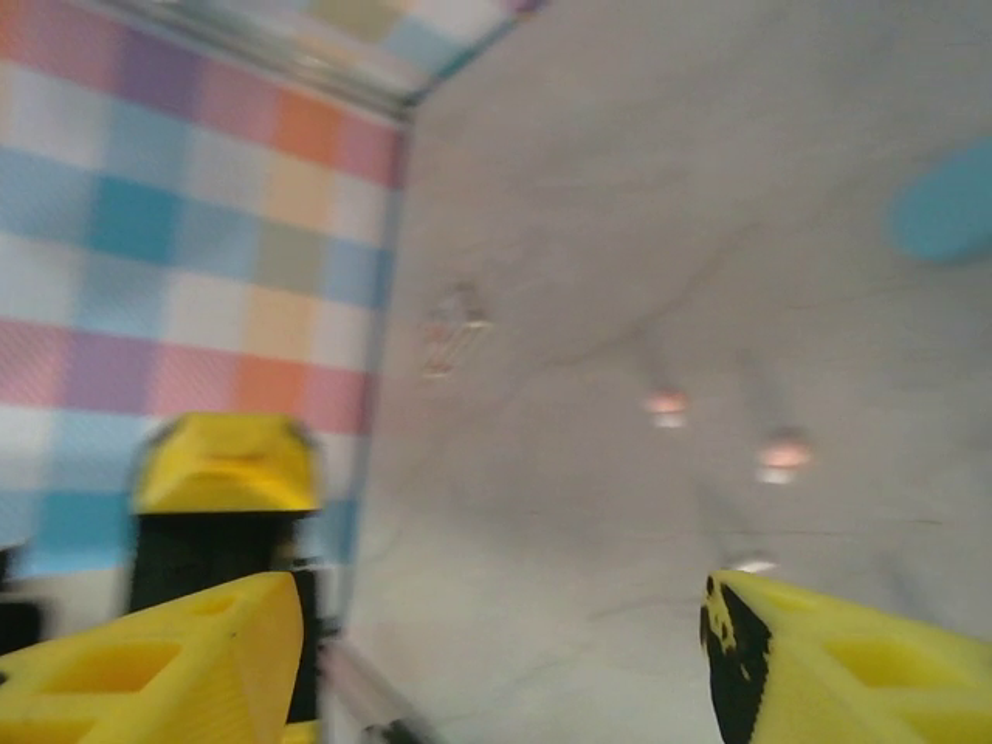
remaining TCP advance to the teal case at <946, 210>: 20 cm.
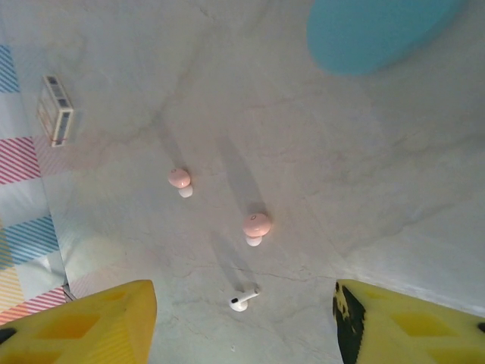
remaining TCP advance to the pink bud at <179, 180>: 16 cm.
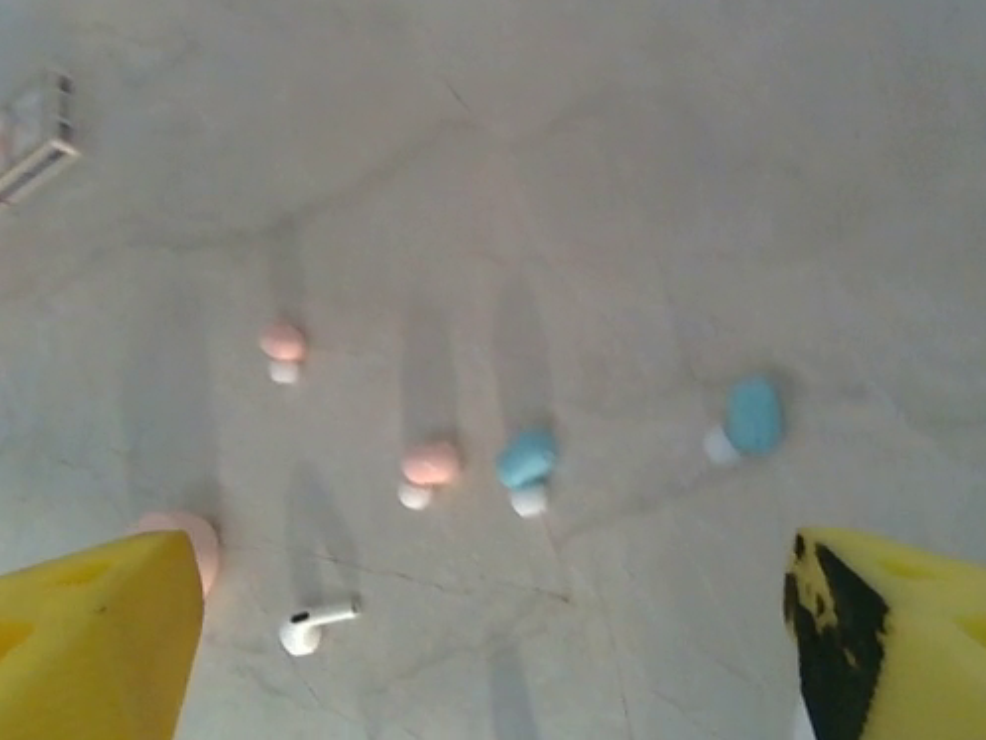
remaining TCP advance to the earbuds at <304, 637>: 13 cm.
